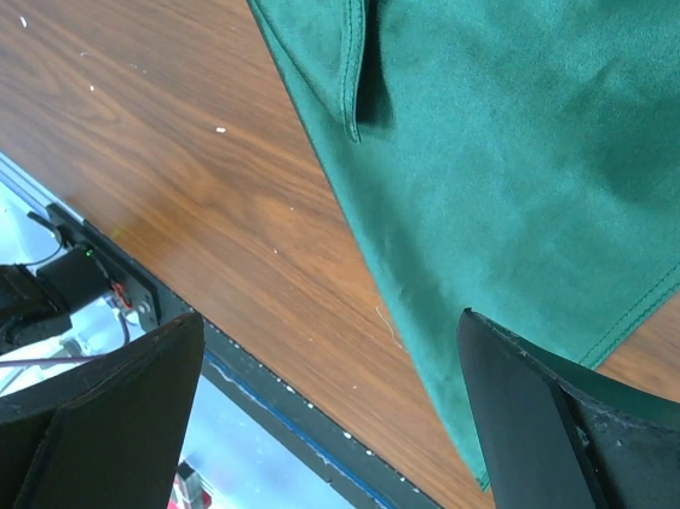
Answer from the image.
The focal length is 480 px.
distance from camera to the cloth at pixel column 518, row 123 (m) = 0.181
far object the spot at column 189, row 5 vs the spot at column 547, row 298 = spot at column 189, row 5
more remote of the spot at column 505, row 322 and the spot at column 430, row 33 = spot at column 505, row 322
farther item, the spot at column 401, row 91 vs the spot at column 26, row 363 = spot at column 26, row 363
